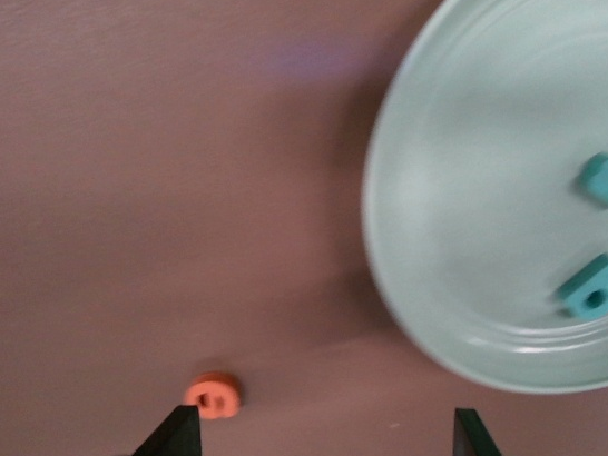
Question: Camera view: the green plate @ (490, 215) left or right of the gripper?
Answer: Right.

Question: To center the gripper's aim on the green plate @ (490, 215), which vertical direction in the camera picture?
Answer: Up.

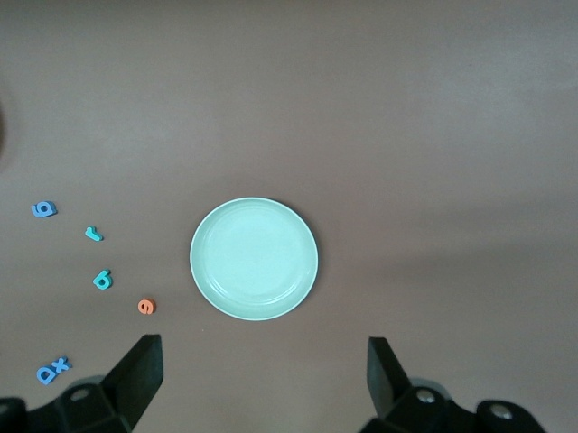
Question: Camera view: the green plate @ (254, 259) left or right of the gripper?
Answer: Left.

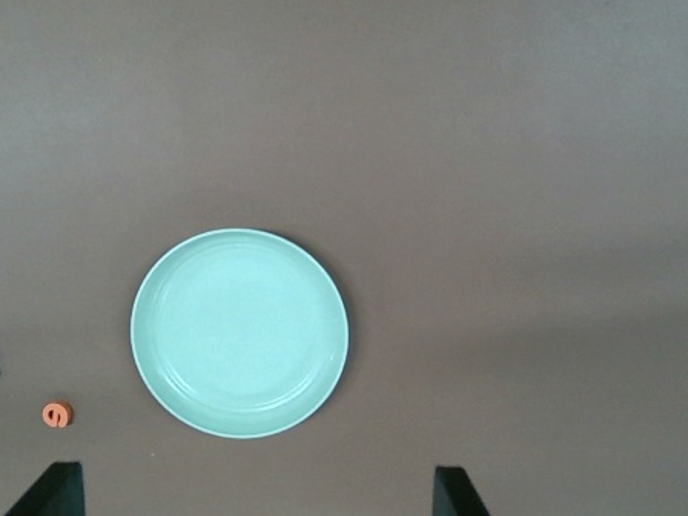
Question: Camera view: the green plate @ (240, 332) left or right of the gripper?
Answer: Left.

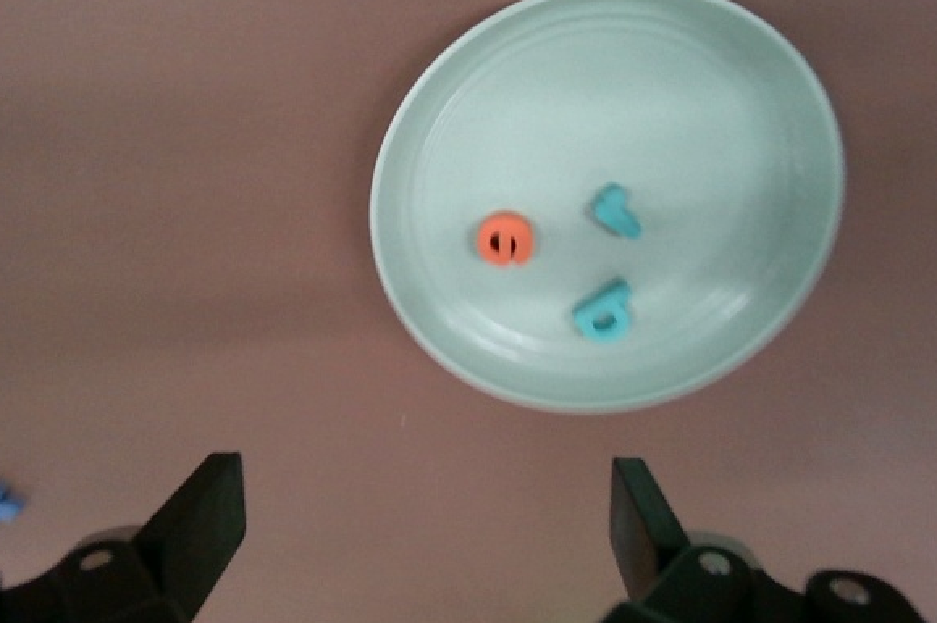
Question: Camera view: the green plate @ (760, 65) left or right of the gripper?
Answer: Right.

